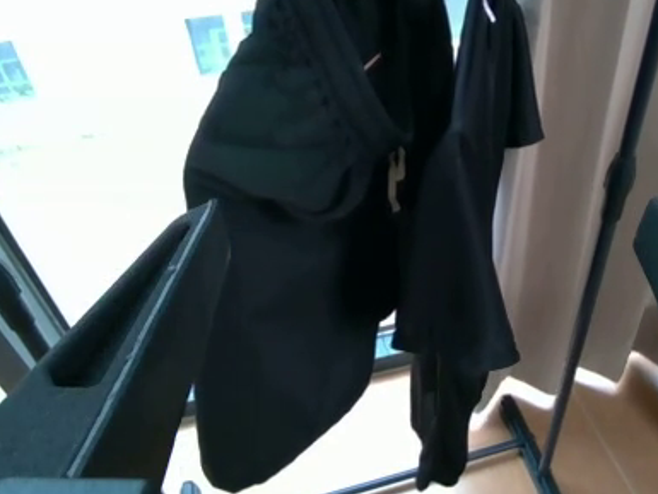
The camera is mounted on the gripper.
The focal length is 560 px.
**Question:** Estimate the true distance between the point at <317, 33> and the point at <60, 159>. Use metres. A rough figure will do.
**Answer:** 0.79

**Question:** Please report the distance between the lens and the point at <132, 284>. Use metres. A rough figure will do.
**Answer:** 0.13

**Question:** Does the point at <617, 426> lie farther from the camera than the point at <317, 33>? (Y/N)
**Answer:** Y.

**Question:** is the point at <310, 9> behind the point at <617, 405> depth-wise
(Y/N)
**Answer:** N.

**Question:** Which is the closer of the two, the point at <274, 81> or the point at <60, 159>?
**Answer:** point at <274, 81>

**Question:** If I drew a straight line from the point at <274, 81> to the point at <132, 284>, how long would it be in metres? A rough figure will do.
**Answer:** 0.23

